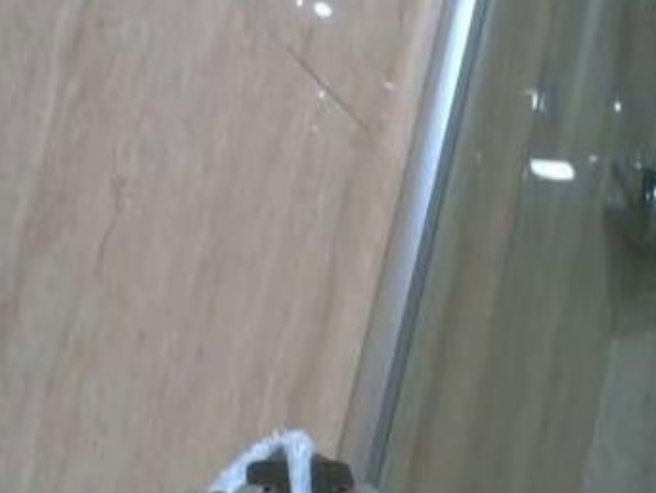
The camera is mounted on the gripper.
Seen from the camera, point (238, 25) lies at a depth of 52.7 centimetres.
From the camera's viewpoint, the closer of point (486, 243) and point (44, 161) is point (44, 161).
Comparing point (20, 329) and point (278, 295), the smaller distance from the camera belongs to point (20, 329).
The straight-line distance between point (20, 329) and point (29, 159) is 8.8 centimetres.
